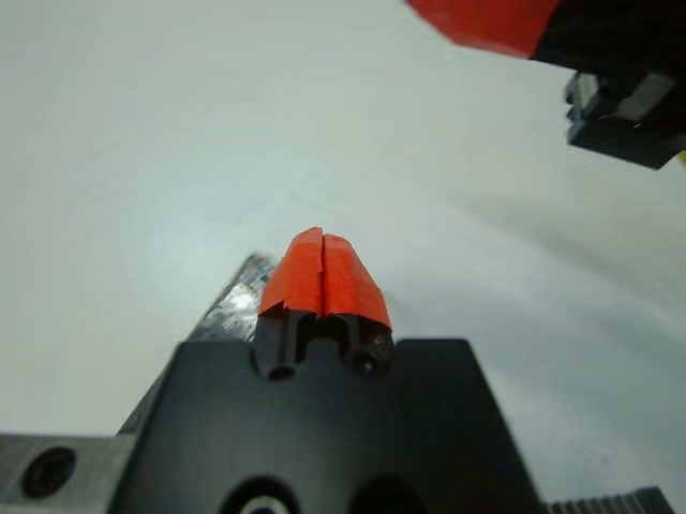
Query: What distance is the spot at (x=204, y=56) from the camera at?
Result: Depth: 249mm.
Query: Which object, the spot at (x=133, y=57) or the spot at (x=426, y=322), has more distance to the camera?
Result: I think the spot at (x=133, y=57).
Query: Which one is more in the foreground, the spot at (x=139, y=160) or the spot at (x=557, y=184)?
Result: I'd say the spot at (x=139, y=160).
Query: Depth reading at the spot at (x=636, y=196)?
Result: It's roughly 215mm from the lens.
